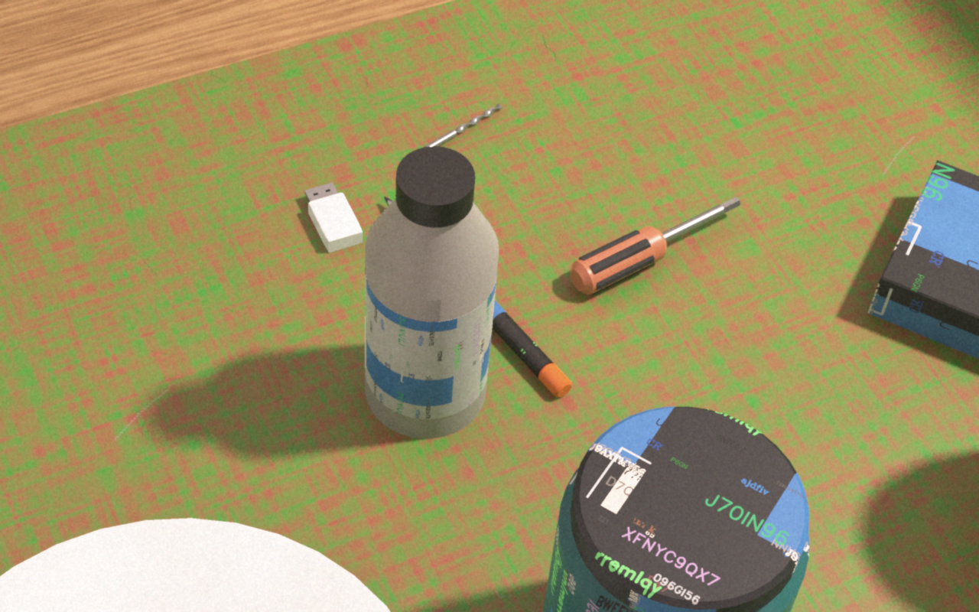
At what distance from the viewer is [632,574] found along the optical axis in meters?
0.600

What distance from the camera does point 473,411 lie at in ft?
2.549

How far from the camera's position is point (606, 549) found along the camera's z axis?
23.83 inches

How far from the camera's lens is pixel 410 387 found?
2.447ft

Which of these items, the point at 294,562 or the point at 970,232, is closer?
the point at 294,562

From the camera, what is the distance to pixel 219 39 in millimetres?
1832

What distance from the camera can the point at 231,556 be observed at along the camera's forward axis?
717mm

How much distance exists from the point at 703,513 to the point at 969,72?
1.344 ft

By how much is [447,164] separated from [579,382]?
0.154 m

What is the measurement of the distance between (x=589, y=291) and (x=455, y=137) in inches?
4.64

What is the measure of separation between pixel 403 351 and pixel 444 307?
0.035m

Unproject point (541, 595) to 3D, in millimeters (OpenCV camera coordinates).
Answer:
(21, 118, 731)

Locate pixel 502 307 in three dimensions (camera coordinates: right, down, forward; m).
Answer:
(0.006, 0.001, 0.821)

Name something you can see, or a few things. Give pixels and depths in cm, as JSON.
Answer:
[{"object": "bottle", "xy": [429, 298], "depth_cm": 69.8}, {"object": "screwdriver", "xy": [633, 252], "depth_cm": 82.3}]

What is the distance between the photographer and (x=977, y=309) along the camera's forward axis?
801 mm

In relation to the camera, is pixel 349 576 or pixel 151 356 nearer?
pixel 349 576

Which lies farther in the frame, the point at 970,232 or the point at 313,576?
the point at 970,232

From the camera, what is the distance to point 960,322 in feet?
2.643
